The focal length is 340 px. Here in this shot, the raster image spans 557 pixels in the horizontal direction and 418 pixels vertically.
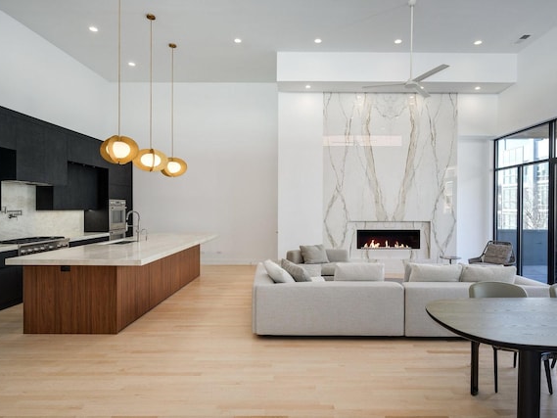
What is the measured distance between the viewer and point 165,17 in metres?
5.20

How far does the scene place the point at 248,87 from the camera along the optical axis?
814cm

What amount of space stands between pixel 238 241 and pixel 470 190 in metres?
5.27

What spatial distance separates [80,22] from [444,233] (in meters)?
7.60

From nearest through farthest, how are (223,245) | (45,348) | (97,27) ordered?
1. (45,348)
2. (97,27)
3. (223,245)

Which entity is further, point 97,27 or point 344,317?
point 97,27

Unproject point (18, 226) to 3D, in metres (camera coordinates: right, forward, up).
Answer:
(-4.16, 5.56, -0.28)

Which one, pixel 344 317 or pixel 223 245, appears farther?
pixel 223 245

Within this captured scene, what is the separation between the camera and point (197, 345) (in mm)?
3495

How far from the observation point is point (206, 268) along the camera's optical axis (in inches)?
304

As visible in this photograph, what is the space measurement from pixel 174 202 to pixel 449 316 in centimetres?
708

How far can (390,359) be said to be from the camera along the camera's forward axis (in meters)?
3.16

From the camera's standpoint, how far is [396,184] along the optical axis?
282 inches

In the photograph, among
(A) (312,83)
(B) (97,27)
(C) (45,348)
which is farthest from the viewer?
(A) (312,83)

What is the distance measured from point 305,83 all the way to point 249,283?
3948mm

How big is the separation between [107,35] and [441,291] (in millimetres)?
6374

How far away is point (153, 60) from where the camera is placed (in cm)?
680

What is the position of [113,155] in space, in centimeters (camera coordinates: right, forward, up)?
(-196, 410, 64)

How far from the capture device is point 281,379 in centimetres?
280

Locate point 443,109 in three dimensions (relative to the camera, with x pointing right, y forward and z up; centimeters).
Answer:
(345, 712, 208)

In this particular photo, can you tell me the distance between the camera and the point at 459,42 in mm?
6037

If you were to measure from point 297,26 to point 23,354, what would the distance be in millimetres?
5526
